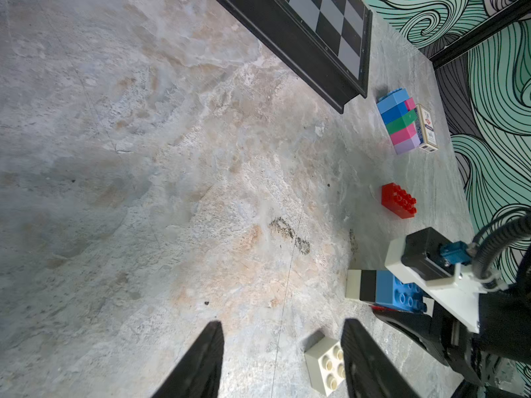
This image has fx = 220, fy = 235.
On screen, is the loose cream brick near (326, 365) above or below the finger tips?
below
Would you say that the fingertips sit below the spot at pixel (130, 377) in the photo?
no
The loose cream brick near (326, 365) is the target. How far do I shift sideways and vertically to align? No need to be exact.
40 mm to the right; 123 mm down
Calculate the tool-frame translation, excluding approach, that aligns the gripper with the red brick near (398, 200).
181 mm to the right; 65 mm down
